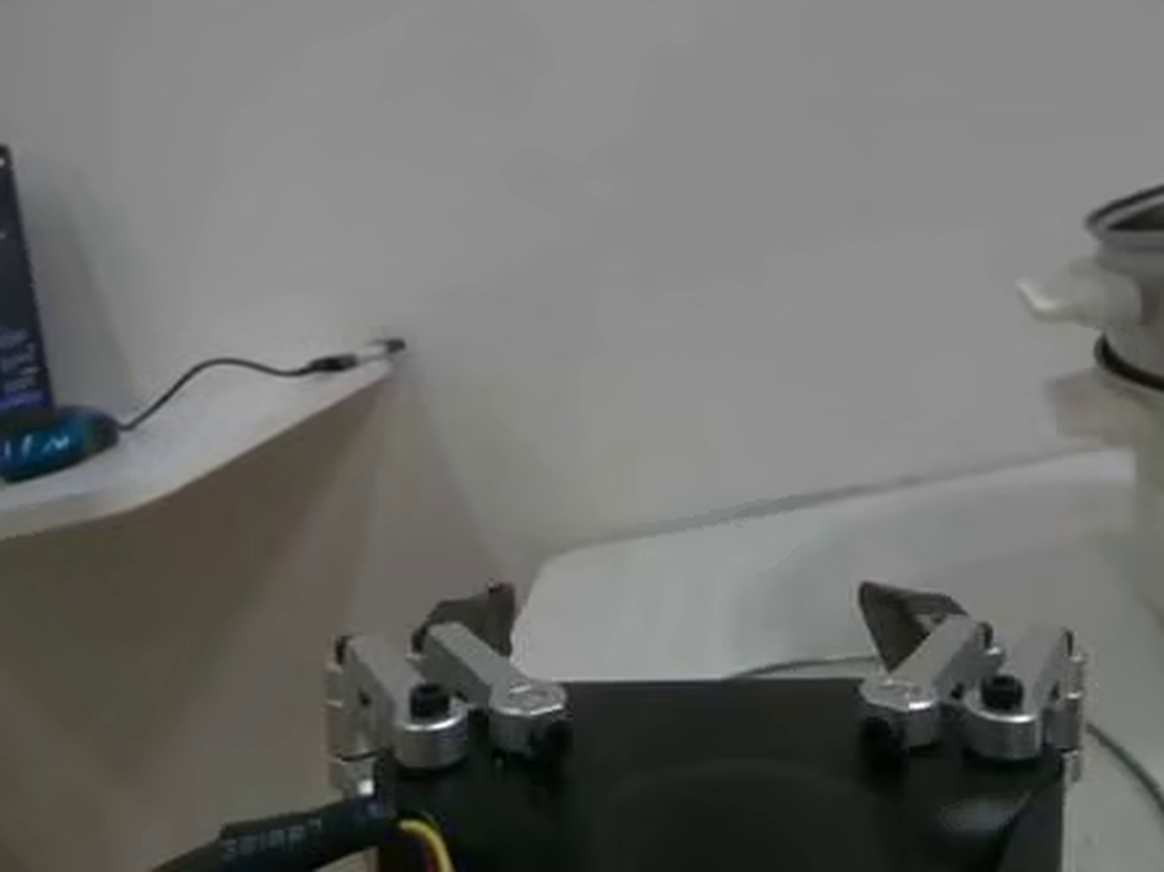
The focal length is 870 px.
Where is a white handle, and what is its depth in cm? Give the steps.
Location: (1094, 300)
Endpoints: (1021, 281), (1142, 304)
Apparent size = sqrt((1142 - 1021)^2 + (304 - 281)^2) = 123 px
Real size ≈ 6.3 cm
Distance from the camera = focal length * real size / apparent size = 870 * 6.3 / 123 = 44.6 cm
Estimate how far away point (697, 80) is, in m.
0.689
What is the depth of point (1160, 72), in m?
0.646
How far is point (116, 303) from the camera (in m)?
0.800
